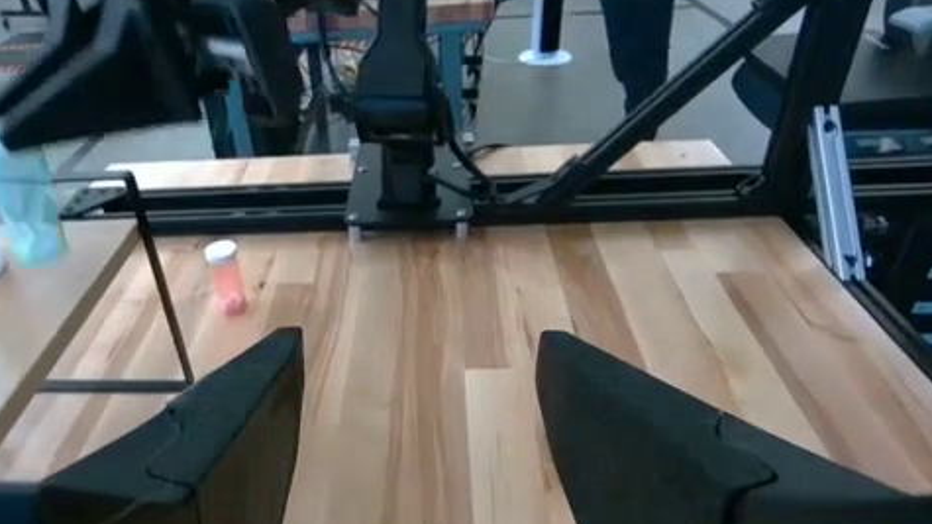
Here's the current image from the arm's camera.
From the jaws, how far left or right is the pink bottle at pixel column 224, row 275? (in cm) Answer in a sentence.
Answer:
For the fingers to line up with the pink bottle at pixel column 224, row 275, the hand should shift 13.9 cm to the left.
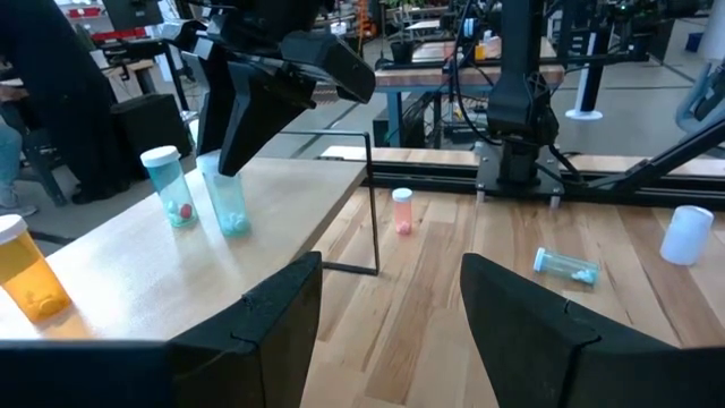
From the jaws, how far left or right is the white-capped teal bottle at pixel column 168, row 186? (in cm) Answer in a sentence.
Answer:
For the fingers to line up with the white-capped teal bottle at pixel column 168, row 186, the hand should shift 16.5 cm to the left.
